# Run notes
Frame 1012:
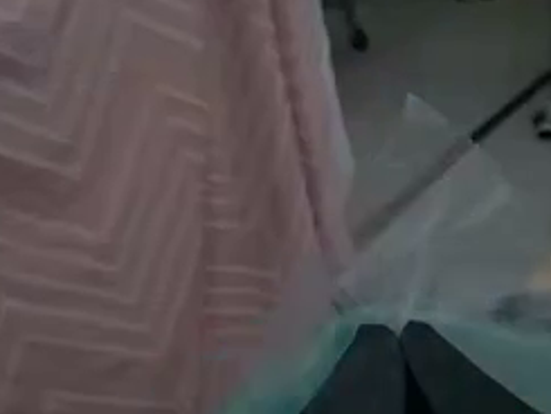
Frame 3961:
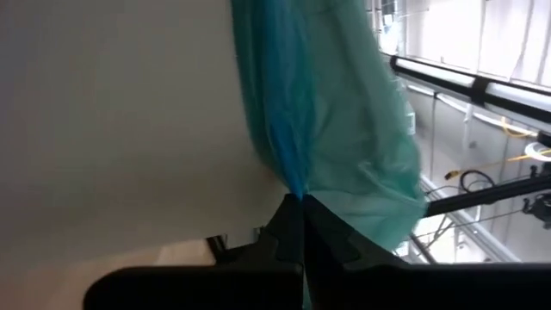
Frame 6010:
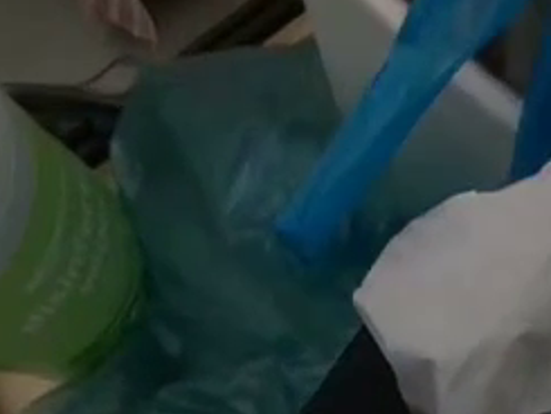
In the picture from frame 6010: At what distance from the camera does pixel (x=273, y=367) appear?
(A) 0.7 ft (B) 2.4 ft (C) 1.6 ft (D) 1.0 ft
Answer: D
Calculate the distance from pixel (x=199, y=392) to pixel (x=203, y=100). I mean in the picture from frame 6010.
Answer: 0.4 ft.
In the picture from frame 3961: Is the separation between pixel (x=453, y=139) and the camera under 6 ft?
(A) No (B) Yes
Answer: A
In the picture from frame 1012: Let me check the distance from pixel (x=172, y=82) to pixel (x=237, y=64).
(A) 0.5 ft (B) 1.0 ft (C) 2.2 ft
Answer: A
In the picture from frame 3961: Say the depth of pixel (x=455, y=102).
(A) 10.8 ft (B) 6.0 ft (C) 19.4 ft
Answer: A
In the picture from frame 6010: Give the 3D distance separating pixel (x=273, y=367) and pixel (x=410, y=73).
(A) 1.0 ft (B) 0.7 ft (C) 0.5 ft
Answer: B
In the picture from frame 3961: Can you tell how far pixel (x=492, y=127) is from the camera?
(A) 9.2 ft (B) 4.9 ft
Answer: A
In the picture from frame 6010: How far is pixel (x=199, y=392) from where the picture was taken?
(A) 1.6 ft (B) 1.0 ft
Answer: B
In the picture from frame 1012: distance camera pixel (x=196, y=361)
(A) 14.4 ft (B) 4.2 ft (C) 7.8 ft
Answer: B
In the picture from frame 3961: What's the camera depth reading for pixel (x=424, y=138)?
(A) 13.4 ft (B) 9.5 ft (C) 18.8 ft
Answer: A
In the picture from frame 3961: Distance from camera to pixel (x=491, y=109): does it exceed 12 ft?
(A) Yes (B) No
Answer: B
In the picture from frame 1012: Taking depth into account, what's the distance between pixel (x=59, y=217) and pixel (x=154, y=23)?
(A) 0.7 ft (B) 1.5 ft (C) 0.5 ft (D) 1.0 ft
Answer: D
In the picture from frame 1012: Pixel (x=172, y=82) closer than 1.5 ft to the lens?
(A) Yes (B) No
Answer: B
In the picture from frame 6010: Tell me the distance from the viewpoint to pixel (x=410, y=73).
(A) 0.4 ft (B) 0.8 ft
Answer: A
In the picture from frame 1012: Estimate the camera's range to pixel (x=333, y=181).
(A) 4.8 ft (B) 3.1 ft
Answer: A
